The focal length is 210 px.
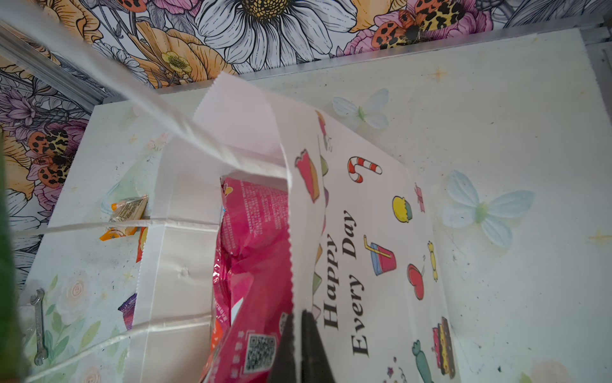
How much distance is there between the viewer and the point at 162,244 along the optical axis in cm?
18.2

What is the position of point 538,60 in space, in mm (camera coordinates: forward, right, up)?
(346, 383, 215)

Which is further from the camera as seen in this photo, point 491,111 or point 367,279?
point 491,111

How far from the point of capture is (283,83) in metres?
0.471

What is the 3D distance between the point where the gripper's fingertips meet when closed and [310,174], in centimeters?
6.5

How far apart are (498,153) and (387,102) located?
186mm

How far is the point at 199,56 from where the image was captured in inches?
19.80

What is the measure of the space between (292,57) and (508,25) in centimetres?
40.9

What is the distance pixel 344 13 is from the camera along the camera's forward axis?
1.290ft

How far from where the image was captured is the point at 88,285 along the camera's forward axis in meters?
0.457

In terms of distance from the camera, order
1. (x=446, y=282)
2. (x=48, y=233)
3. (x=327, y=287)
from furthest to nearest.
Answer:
(x=48, y=233), (x=446, y=282), (x=327, y=287)

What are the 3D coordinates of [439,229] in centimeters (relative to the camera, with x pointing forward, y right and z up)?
(31.4, 20.4, -3.6)

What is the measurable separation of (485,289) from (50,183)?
0.988 meters

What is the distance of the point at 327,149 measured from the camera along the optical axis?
0.146m

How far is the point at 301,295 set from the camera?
0.085m

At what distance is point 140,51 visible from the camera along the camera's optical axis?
0.506m

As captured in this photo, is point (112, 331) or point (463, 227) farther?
point (112, 331)

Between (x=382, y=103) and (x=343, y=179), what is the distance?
1.015 feet

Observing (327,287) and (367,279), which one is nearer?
(327,287)

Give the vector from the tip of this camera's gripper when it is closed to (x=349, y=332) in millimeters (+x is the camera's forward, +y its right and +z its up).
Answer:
(23, 28, -16)

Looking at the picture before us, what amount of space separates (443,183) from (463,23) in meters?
0.297

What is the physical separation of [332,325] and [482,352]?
0.938 feet

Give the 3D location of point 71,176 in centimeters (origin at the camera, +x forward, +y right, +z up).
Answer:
(57.6, -61.6, 6.8)

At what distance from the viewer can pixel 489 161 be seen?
0.323 meters

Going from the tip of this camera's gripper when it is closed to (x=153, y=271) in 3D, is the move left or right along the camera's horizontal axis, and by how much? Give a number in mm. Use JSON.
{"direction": "left", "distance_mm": 120}

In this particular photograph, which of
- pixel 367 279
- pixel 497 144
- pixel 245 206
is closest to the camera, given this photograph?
pixel 367 279

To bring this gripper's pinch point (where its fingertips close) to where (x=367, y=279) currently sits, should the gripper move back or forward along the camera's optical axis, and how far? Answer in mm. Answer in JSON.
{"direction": "forward", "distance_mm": 49}
